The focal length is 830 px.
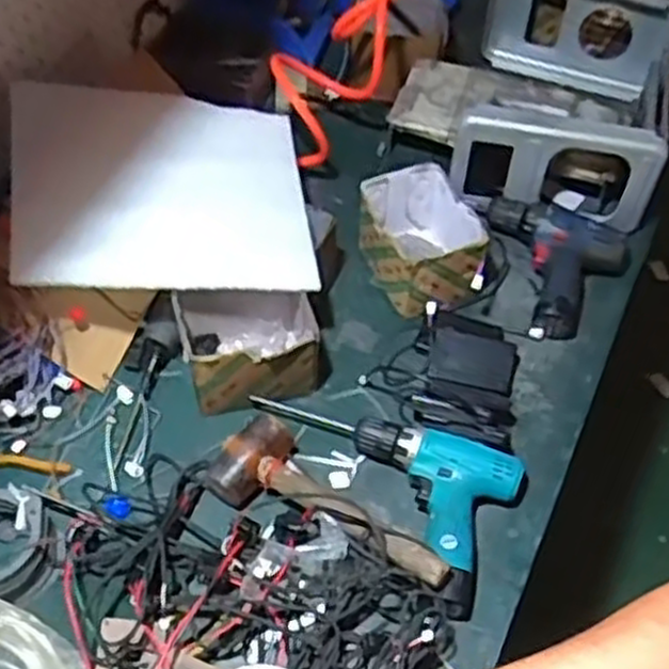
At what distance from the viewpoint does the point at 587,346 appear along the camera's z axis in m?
1.040

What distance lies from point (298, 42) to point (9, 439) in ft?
2.328

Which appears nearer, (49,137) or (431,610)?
(431,610)

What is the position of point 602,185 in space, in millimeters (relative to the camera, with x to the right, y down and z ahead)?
(368, -191, 1184)

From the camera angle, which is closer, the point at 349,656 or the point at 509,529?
the point at 349,656

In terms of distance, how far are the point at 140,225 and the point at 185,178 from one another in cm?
8.3

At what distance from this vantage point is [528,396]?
0.989 meters

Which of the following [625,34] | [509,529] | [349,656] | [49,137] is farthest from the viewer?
[625,34]

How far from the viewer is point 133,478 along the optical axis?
885mm

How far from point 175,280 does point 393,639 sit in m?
0.438

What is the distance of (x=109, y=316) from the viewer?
99.9cm

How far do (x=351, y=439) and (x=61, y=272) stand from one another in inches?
13.65

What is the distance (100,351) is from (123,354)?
26mm

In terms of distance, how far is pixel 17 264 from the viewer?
0.899m

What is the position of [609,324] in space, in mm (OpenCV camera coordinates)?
(355, -5, 1073)

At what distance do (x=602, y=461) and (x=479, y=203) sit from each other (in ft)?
2.874

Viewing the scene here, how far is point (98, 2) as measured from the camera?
1172mm

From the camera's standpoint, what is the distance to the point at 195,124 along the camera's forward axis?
1.057 metres

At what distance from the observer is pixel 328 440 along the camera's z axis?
94.8 centimetres

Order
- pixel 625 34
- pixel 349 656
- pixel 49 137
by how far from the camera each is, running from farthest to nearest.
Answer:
1. pixel 625 34
2. pixel 49 137
3. pixel 349 656

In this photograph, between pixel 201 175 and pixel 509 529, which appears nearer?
pixel 509 529

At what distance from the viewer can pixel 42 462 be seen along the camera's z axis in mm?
893

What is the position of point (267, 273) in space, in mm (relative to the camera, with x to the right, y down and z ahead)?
(-70, -56, 940)
